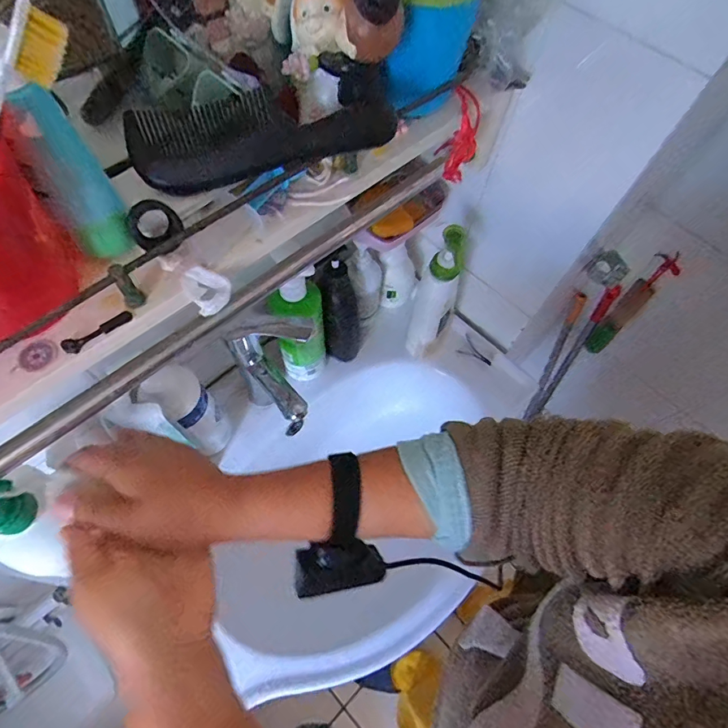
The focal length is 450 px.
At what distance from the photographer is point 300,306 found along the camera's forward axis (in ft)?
1.737

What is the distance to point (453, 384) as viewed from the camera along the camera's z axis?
696 mm

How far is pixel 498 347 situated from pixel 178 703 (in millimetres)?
605

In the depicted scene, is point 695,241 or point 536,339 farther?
point 536,339

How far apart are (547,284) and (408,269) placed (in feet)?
0.640

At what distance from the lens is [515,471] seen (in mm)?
300

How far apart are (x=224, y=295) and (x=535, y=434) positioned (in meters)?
0.233

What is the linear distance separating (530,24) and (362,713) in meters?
1.497

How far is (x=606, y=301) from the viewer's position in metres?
0.893

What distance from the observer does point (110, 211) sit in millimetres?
272

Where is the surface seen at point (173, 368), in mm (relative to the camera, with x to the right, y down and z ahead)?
(-197, 4, 463)

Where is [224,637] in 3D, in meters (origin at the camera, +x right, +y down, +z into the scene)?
(-0.163, 0.321, 0.527)

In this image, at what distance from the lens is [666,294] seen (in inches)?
31.98

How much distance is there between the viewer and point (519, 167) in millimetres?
510

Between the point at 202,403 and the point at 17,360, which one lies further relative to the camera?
the point at 202,403

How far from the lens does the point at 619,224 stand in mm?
797

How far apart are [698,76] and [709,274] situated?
52.7cm

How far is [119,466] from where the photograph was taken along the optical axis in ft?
1.094

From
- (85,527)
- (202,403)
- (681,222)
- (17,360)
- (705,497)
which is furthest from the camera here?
(681,222)

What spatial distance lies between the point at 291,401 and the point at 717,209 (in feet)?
2.103

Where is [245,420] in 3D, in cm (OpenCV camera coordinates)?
(-17.2, 8.1, 64.9)

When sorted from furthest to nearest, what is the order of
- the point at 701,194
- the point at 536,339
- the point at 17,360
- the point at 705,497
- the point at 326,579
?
the point at 536,339, the point at 701,194, the point at 326,579, the point at 17,360, the point at 705,497

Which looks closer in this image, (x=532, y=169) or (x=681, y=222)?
(x=532, y=169)
